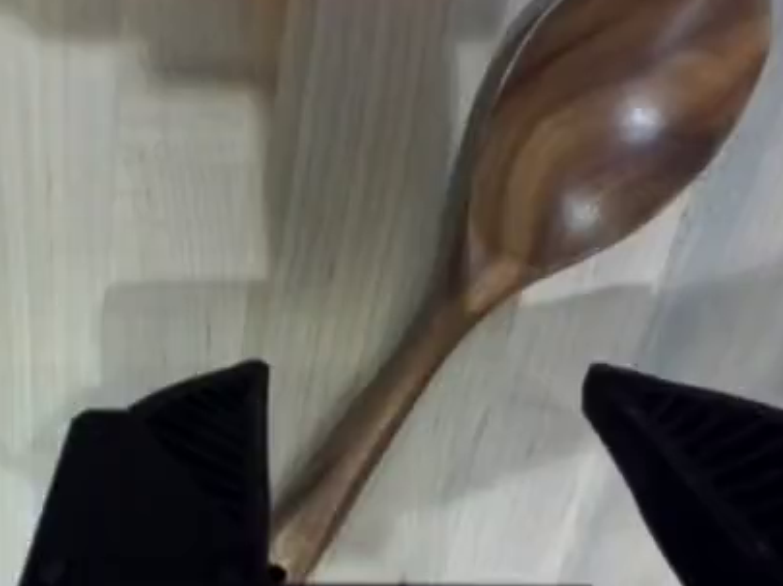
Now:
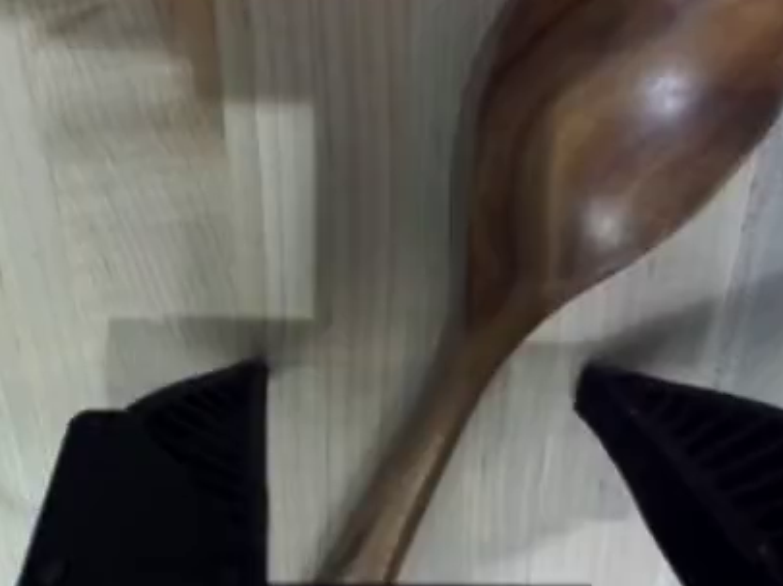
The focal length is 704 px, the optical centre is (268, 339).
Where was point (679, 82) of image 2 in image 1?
[643, 119]
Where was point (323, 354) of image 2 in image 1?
[321, 303]
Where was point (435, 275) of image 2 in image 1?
[427, 248]
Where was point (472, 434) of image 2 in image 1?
[433, 391]
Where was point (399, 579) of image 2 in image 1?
[349, 514]
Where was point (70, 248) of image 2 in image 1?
[118, 172]
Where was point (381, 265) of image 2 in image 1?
[384, 232]
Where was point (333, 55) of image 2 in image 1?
[377, 45]
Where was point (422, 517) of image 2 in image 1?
[380, 458]
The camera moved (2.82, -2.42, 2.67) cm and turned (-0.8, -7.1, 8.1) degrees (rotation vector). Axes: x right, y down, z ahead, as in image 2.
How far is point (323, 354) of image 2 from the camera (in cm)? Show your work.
In image 1: (321, 303)
Lens distortion: small
Without the rotation = (321, 303) rotated by (0.8, 7.1, -8.1) degrees = (403, 279)
Disparity in x = 403 − 323 = 80 px
Pixels from centre = 403 − 268 = 135 px
Depth = (focal length × move right − pixels from centre × move ahead) / disparity = (704 × 2.82 − 135 × 2.67) / 80 = (1985.28 − 360.45) / 80 = 1624.83 / 80 = 20.3 cm
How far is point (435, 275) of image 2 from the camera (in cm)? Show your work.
In image 1: (427, 248)
Lens distortion: small
Without the rotation = (427, 248) rotated by (0.8, 7.1, -8.1) degrees = (506, 206)
Disparity in x = 506 − 435 = 71 px
Pixels from centre = 506 − 268 = 238 px
Depth = (focal length × move right − pixels from centre × move ahead) / disparity = (704 × 2.82 − 238 × 2.67) / 71 = (1985.28 − 635.46) / 71 = 1349.82 / 71 = 19.0 cm
